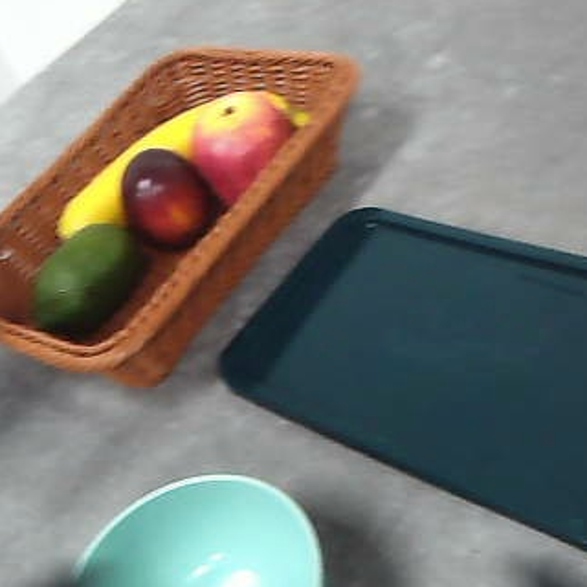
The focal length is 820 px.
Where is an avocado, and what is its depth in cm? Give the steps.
Location: (92, 272)
Edge pixels: (55, 250), (115, 310)
Size in the image = √((115 - 55)² + (310 - 250)²) = 85 px
Real size ≈ 5.2 cm
Depth = focal length × real size / size in the image = 820 × 5.2 / 85 = 50.2 cm
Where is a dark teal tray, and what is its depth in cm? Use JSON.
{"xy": [553, 386], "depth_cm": 42.4}
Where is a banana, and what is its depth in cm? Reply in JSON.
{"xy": [96, 204], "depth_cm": 57.6}
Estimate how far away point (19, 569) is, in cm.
45.8
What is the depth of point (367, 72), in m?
0.667
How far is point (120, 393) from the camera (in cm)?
52.3
